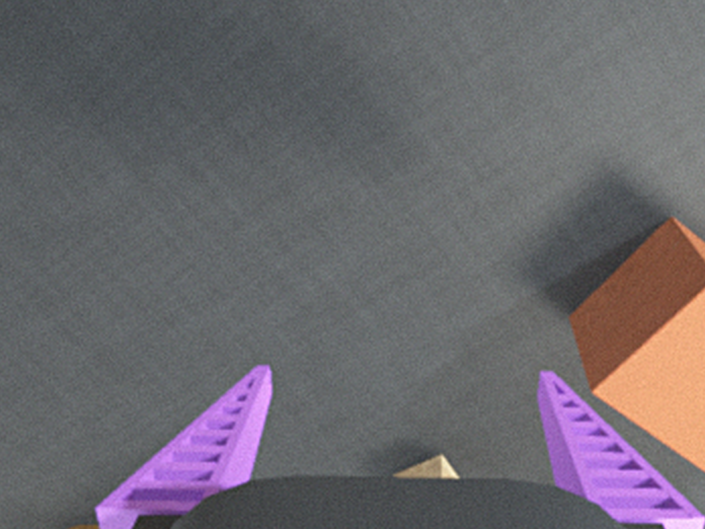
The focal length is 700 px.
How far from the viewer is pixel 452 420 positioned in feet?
0.921

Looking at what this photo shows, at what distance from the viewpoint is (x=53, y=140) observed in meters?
0.249

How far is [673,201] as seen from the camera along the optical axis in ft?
0.752

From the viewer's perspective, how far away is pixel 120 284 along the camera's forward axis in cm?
27.1

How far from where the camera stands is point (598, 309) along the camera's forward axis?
0.780 feet

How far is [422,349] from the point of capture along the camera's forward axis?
0.268 metres

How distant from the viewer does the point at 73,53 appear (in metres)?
0.234

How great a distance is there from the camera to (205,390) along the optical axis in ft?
0.946
